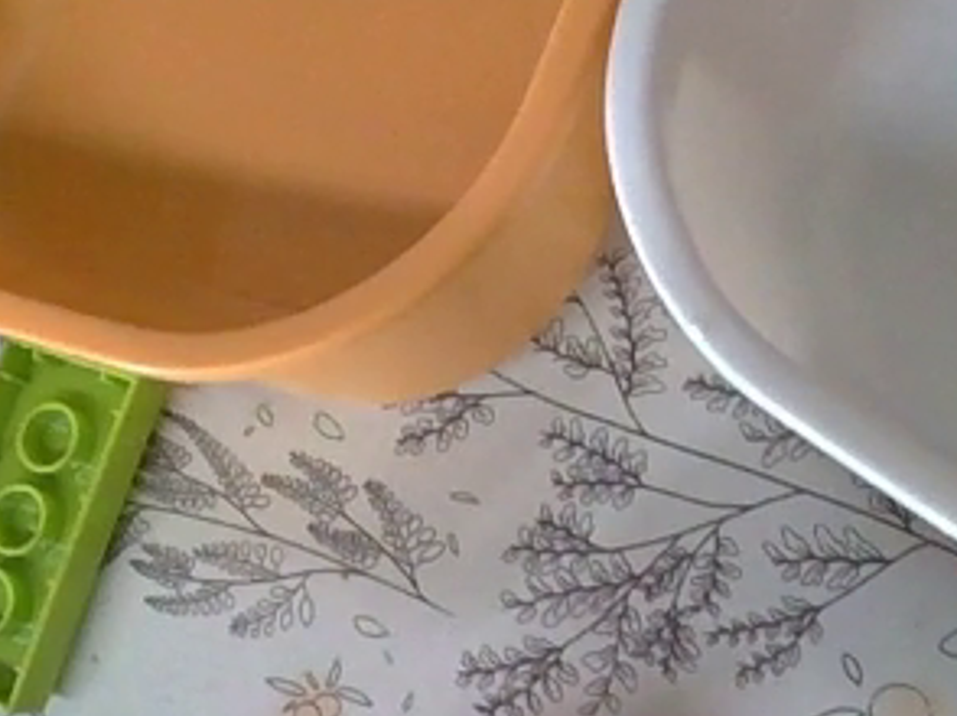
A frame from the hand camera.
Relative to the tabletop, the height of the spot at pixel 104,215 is 0.0 cm.
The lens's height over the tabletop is 20.3 cm.
